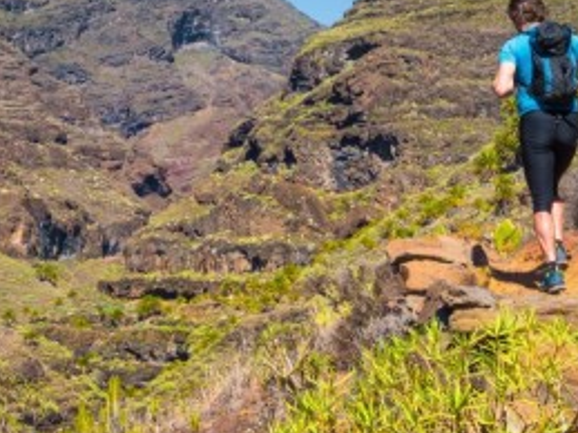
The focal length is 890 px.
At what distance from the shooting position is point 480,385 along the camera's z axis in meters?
4.17

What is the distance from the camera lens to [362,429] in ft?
10.8

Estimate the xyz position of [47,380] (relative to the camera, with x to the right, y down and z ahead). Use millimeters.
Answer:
(-16973, 11613, 65546)

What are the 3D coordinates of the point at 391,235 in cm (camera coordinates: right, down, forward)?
(207, 37, 1758)

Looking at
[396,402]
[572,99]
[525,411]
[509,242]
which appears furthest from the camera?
[509,242]

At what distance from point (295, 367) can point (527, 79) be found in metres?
2.70

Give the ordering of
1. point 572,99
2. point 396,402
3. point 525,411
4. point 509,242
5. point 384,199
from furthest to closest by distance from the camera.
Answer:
point 384,199
point 509,242
point 572,99
point 525,411
point 396,402

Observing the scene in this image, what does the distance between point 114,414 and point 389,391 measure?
5.32 m

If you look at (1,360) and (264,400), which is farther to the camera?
(1,360)

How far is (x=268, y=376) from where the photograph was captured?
23.6ft

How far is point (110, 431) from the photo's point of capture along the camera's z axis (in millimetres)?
8152

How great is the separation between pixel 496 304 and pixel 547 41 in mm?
1977

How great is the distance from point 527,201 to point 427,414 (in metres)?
9.76

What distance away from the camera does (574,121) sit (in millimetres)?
6378

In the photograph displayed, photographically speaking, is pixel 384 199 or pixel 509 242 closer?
pixel 509 242

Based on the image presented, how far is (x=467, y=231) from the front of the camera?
12.3 metres

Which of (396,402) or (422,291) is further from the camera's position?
(422,291)

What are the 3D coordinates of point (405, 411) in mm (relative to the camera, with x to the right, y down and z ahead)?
(404, 666, 3059)

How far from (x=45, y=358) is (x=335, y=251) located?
5543cm

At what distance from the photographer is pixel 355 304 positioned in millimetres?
7763

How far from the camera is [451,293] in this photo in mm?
5788

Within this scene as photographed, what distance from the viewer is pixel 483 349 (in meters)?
4.00

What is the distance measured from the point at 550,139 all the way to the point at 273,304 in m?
13.6
